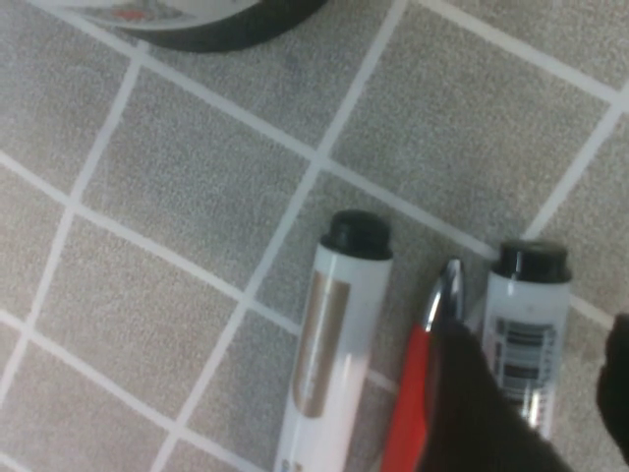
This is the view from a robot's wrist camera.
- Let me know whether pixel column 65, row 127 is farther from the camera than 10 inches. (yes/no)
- no
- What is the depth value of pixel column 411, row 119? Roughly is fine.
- 5 inches
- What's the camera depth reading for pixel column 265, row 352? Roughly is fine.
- 6 inches
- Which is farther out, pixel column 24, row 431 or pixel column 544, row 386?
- pixel column 24, row 431
